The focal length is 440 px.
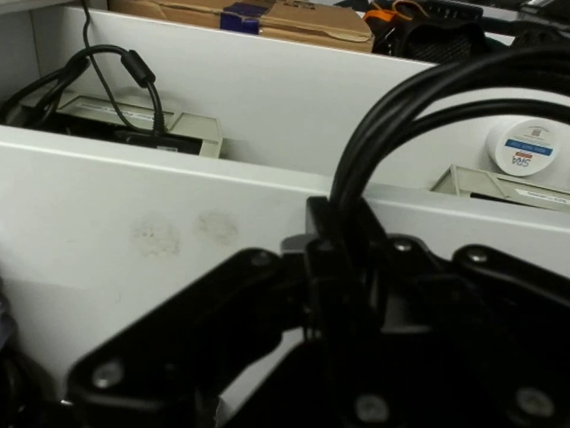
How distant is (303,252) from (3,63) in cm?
39.3

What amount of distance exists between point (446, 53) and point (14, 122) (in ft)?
1.827

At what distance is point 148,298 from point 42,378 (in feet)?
0.372

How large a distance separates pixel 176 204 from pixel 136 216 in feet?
0.070

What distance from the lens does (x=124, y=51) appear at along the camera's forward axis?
40.3cm

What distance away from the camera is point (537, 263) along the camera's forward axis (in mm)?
208

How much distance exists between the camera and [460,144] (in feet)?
1.690

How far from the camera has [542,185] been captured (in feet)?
1.664

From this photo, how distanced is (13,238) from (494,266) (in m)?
0.214

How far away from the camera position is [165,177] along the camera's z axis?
189mm

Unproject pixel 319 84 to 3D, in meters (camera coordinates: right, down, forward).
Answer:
(0.038, -0.142, 0.481)

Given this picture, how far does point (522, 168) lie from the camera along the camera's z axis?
51.0 centimetres

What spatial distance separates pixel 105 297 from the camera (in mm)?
232

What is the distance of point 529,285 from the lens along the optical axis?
10.9 centimetres

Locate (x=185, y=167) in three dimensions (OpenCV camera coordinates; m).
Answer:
(-0.044, -0.020, 0.189)

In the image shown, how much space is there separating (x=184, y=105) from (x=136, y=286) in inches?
12.17

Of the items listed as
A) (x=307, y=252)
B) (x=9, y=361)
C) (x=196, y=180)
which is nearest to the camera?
(x=307, y=252)

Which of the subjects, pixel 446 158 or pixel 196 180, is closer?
pixel 196 180

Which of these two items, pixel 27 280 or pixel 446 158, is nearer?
pixel 27 280

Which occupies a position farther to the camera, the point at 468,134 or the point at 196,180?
the point at 468,134

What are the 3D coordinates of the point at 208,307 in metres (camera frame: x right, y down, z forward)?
(-0.018, 0.022, 0.100)

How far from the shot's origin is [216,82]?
1.564 feet

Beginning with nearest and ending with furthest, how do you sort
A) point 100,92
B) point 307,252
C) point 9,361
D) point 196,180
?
point 307,252
point 196,180
point 9,361
point 100,92
